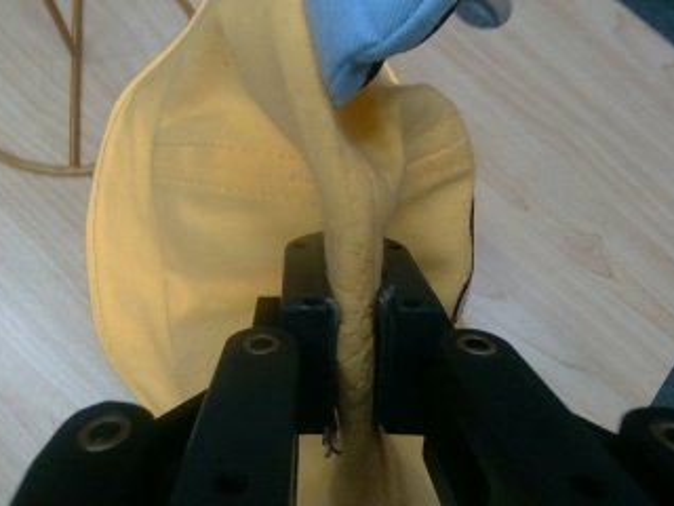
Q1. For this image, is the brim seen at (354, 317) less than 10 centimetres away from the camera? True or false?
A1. True.

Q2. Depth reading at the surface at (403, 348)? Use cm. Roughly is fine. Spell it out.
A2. Eight centimetres.

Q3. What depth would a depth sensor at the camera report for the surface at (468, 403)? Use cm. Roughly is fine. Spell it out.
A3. Six centimetres.

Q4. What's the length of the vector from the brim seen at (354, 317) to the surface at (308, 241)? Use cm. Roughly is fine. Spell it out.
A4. Three centimetres.

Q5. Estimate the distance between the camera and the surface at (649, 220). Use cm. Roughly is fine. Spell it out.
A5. Thirty-three centimetres.

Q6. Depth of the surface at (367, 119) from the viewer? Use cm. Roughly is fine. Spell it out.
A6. Twelve centimetres.

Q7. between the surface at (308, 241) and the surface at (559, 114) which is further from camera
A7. The surface at (559, 114).

